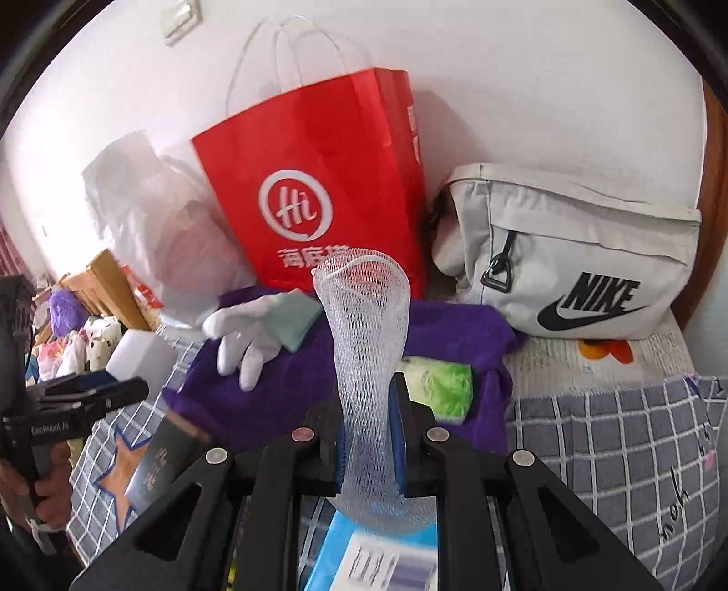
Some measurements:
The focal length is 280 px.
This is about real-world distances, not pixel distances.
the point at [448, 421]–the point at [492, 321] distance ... 11.0 centimetres.
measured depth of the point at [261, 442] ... 25.0 centimetres.
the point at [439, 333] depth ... 29.6 centimetres.
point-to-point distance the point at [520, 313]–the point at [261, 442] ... 29.8 centimetres.
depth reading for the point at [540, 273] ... 23.0 centimetres.
